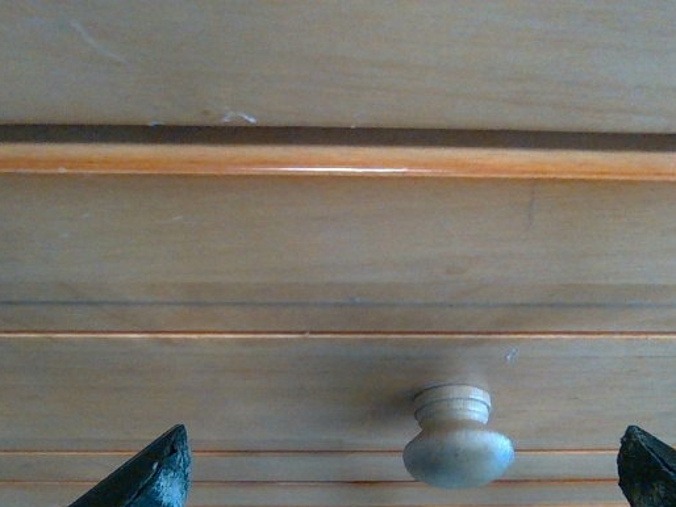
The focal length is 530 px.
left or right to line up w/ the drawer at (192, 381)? Left.
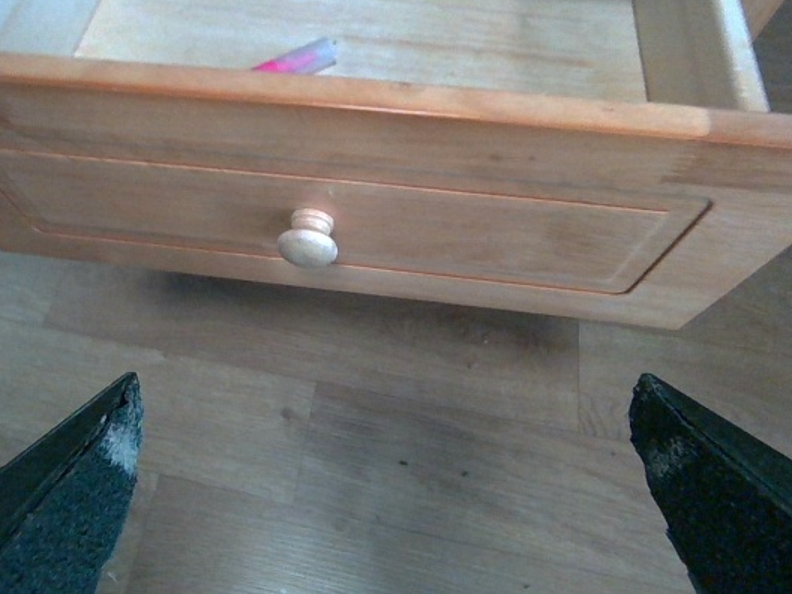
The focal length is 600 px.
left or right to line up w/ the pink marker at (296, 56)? Left.
